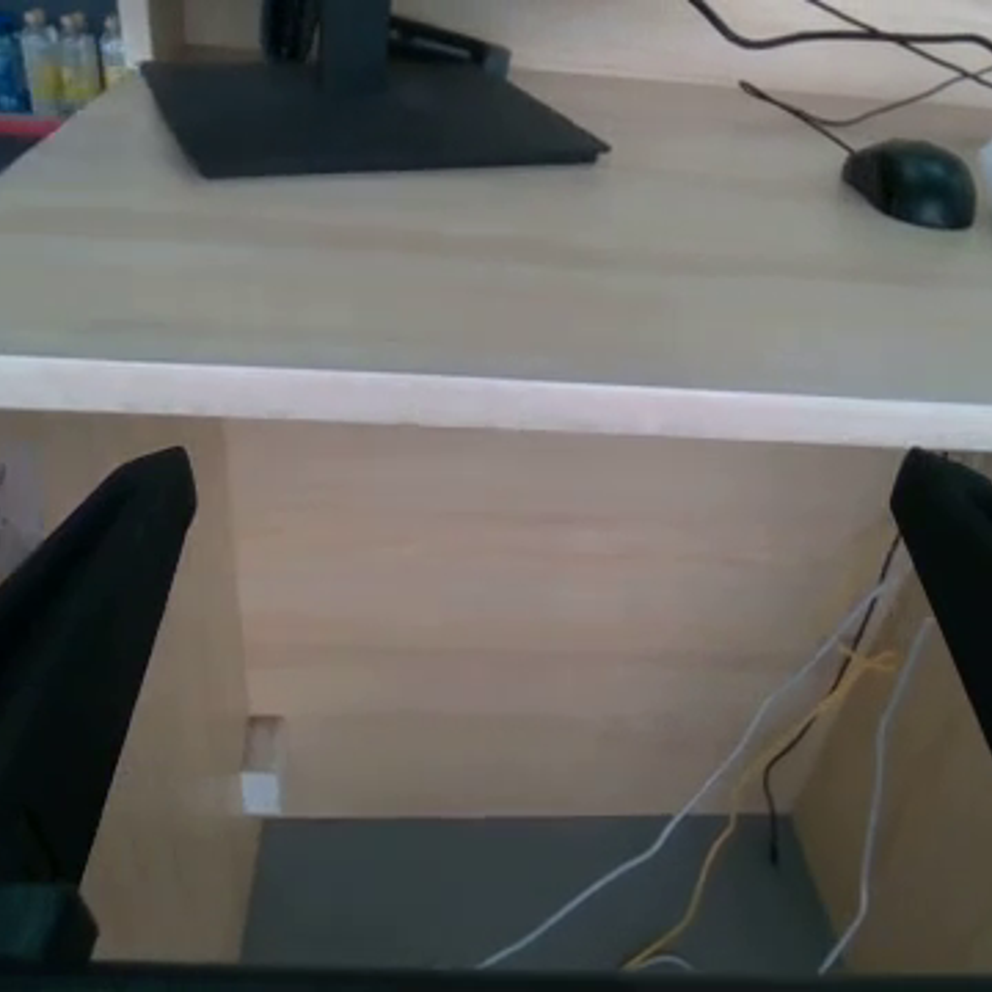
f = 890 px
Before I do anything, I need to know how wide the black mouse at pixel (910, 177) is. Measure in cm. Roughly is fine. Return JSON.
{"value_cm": 7}
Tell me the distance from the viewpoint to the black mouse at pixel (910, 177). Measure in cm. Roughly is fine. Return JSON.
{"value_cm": 46}
